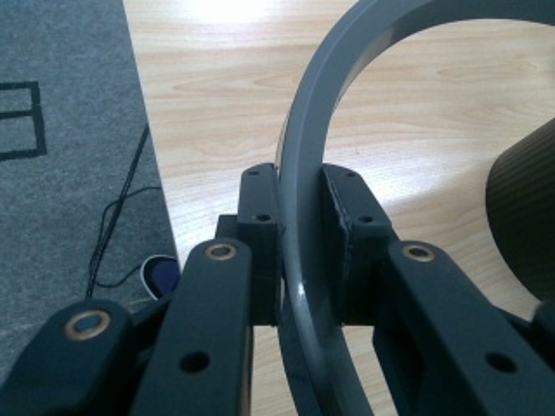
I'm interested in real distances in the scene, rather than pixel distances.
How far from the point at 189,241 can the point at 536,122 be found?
42.1cm

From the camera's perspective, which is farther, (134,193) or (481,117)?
(134,193)

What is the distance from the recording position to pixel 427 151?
0.382 m

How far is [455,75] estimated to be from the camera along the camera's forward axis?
43.3 cm

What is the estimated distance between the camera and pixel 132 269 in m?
0.866

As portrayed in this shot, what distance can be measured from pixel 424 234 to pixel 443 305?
11.97 inches

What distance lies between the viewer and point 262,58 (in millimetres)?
371

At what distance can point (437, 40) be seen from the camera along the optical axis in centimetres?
44.5

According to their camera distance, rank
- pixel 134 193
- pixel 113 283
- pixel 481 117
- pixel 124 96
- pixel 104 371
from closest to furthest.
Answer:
1. pixel 104 371
2. pixel 481 117
3. pixel 113 283
4. pixel 134 193
5. pixel 124 96

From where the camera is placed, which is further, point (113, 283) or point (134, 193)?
point (134, 193)

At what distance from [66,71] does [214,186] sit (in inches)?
35.85

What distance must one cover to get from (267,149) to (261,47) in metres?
0.115

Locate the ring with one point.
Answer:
(307,189)

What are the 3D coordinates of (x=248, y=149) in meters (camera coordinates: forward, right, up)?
(0.331, -0.025, 0.051)

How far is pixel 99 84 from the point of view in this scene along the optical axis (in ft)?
3.273

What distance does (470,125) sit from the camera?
1.345ft

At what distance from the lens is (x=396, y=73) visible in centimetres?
40.9

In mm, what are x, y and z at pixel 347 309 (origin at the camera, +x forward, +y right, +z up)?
(86, 16, -23)
